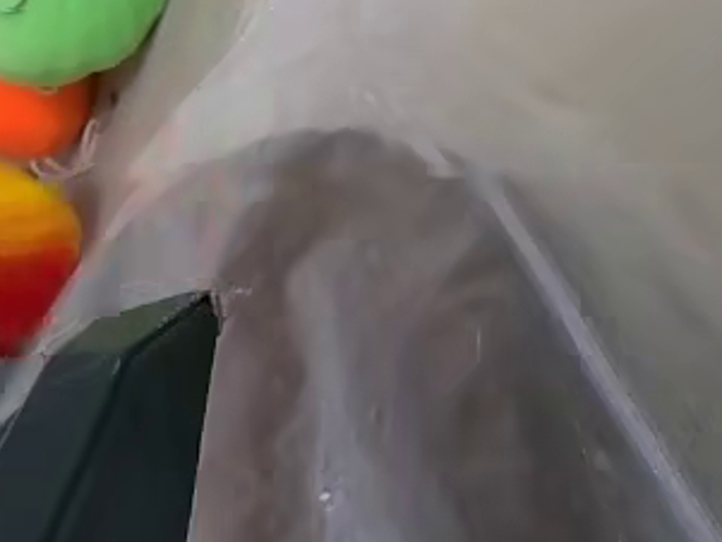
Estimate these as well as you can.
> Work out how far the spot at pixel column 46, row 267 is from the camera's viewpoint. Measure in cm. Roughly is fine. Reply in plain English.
The range from the camera to the spot at pixel column 46, row 267 is 34 centimeters.
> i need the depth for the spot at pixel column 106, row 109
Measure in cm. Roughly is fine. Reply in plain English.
The spot at pixel column 106, row 109 has a depth from the camera of 37 centimeters.
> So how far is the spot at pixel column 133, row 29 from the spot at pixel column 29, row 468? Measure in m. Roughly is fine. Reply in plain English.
The segment joining the spot at pixel column 133, row 29 and the spot at pixel column 29, row 468 has a length of 0.30 meters.
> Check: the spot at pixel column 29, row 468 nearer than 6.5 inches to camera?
yes
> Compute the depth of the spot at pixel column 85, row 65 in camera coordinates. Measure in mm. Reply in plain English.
The depth of the spot at pixel column 85, row 65 is 343 millimeters.
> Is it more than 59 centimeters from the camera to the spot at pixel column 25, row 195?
no
